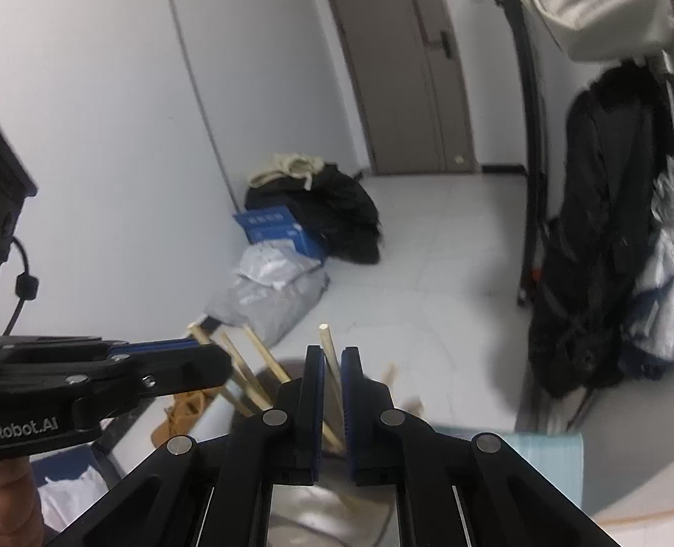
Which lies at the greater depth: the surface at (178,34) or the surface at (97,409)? the surface at (178,34)
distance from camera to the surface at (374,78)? 198.8 centimetres
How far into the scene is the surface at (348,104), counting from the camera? 215.0 centimetres
